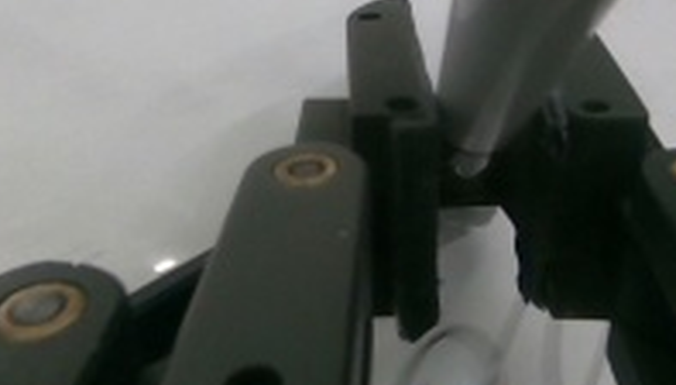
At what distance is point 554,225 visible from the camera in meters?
0.085

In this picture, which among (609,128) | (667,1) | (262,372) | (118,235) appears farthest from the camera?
(667,1)

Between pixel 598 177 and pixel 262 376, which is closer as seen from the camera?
pixel 262 376

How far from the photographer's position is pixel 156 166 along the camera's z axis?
4.26 inches

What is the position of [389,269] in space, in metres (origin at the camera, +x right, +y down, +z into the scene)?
(0.006, 0.009, 0.089)

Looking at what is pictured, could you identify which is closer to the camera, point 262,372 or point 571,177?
point 262,372

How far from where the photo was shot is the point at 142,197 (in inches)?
4.20

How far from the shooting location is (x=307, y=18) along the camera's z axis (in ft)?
0.403

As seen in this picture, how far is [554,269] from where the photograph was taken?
0.288 ft

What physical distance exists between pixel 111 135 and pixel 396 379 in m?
0.054

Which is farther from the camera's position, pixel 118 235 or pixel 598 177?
pixel 118 235

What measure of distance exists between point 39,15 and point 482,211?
0.229ft

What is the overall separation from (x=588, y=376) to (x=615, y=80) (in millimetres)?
58

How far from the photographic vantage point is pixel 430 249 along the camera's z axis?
0.088m

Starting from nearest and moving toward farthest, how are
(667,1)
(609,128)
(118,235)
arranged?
1. (609,128)
2. (118,235)
3. (667,1)

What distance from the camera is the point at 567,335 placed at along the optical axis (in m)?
0.124

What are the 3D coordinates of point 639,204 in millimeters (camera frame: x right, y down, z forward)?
(32, 1, 76)

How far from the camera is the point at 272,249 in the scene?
6.8 centimetres

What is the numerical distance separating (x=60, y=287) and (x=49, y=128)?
0.044 metres

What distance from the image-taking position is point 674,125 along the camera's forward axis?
0.477ft

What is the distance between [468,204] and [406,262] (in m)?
0.019

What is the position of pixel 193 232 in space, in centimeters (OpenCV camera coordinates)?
(-2.0, 0.5, 10.8)
